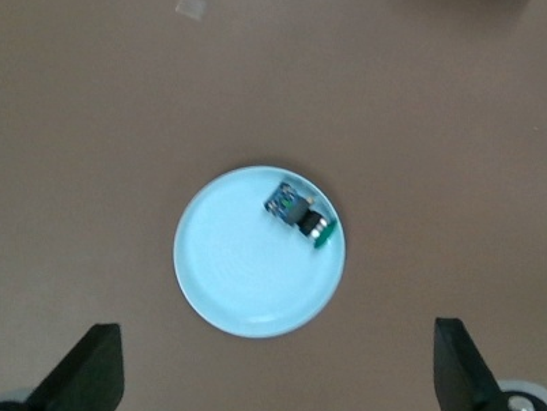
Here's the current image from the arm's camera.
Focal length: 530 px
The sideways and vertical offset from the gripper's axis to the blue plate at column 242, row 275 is 7.0 cm left and 13.4 cm down.
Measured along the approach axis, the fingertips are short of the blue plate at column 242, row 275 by 40.9 cm.
